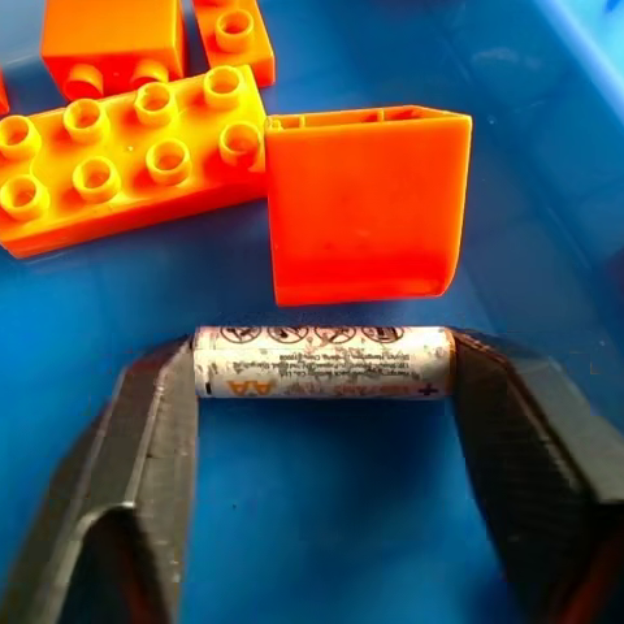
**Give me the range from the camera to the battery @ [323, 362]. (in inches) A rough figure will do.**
The range from the camera to the battery @ [323, 362] is 4 in.

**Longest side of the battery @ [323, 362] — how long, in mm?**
The estimate for the length of the battery @ [323, 362] is 46 mm.

